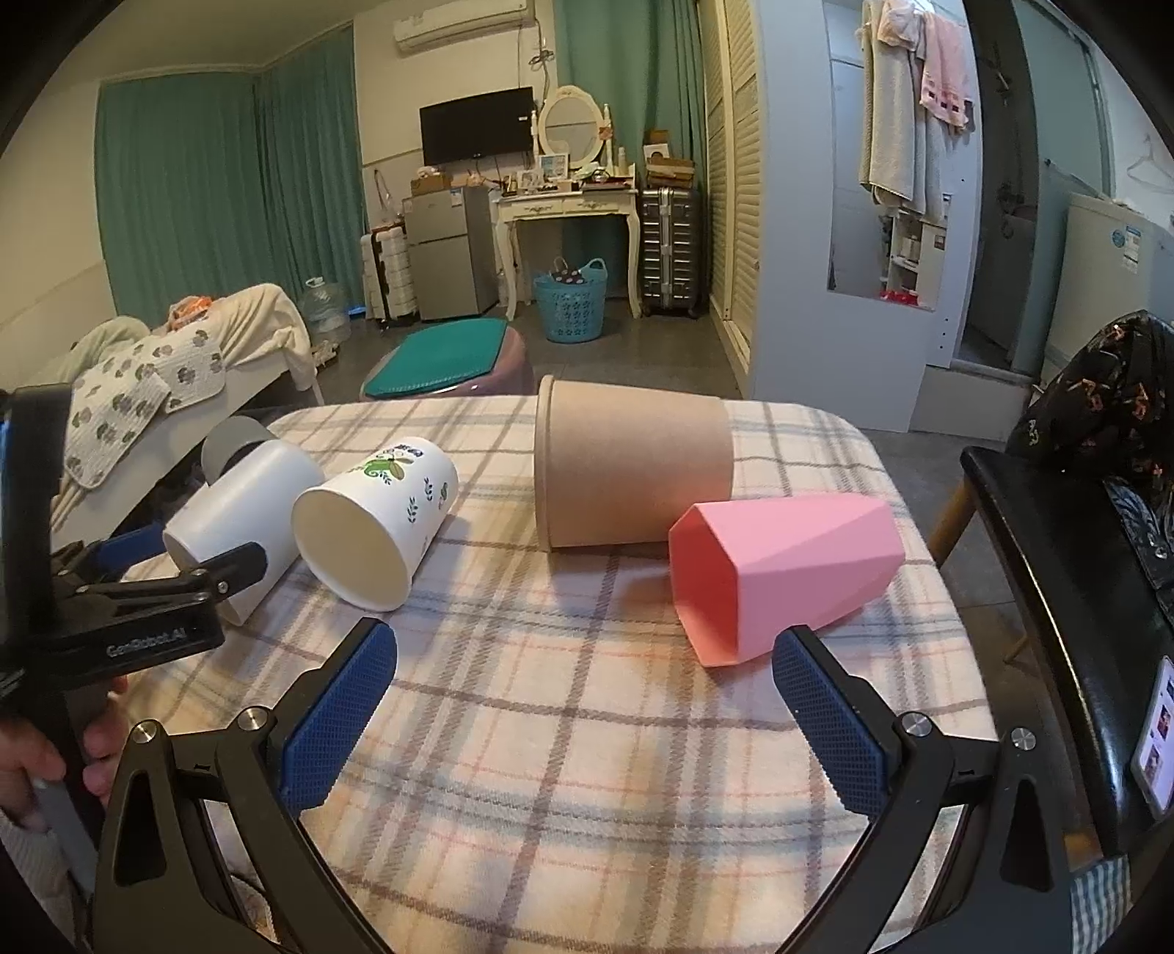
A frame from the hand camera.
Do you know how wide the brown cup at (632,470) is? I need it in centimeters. 8.8cm
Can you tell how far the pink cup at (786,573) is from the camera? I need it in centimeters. 14.4cm
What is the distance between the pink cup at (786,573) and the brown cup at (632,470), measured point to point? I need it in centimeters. 7.8cm
